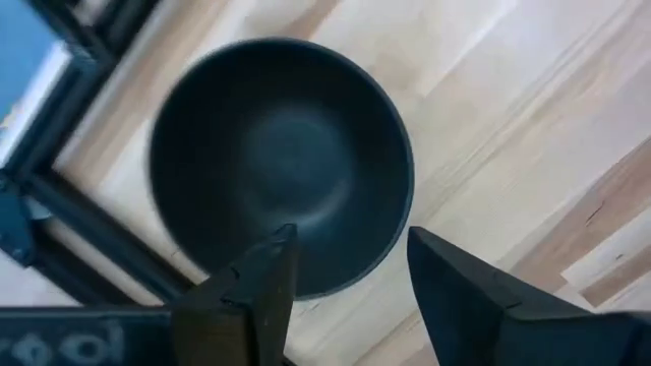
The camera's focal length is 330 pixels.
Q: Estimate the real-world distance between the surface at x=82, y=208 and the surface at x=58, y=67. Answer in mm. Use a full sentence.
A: The surface at x=82, y=208 and the surface at x=58, y=67 are 114 millimetres apart.
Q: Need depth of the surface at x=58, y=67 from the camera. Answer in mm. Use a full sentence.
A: From where the picture was taken, the surface at x=58, y=67 is about 235 millimetres away.
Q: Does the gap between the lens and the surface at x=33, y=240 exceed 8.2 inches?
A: Yes
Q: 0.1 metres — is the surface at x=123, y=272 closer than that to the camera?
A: No
